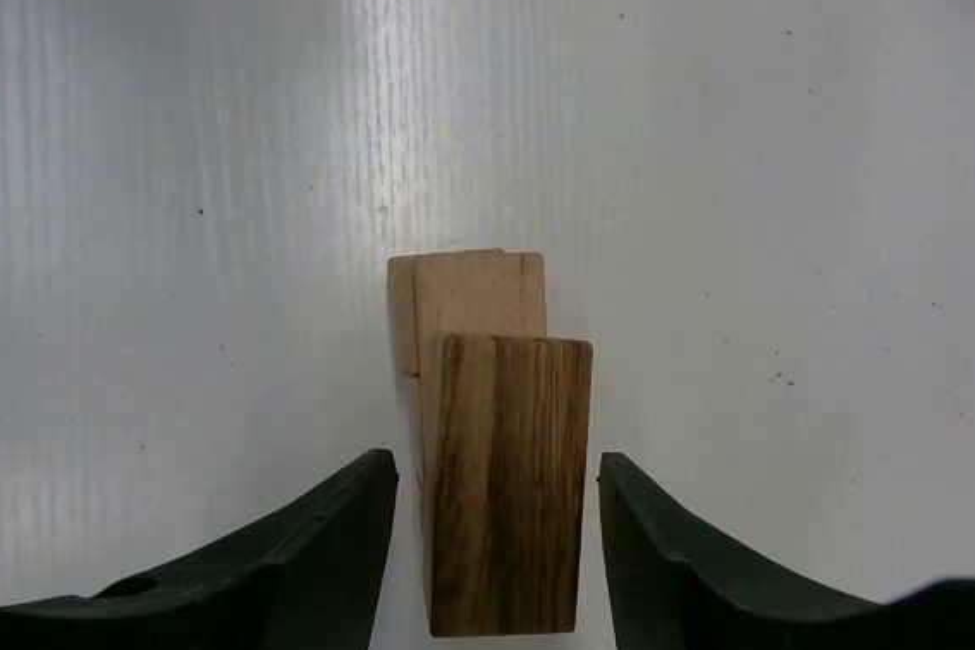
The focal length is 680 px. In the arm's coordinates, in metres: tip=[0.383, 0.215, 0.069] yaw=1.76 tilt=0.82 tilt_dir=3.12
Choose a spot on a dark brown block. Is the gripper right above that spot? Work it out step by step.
Dark brown block: pixel (508, 470)
Going straight down, the gripper lands at: (494, 466)
Error right in the picture ~ 0.000 m
Error up in the picture ~ 0.003 m
Picture right, in the arm's axes = (cos(yaw), sin(yaw)) = (cos(1.76), sin(1.76)) = (-0.188, 0.982)
Picture up, in the arm's axes = (-sin(yaw), cos(yaw)) = (-0.982, -0.188)
Move = error right * picture right + error up * picture up = 0.000 * (-0.188, 0.982) + 0.003 * (-0.982, -0.188) = (-0.003, -0.001) m
New position = tip + move = (0.383, 0.215) + (-0.003, -0.001) = (0.380, 0.214) m
Length of the move = sqrt((-0.003)**2 + (-0.001)**2) = 0.003 m
Lined up (within 0.02 m)? 0.003 < 0.02, so yes
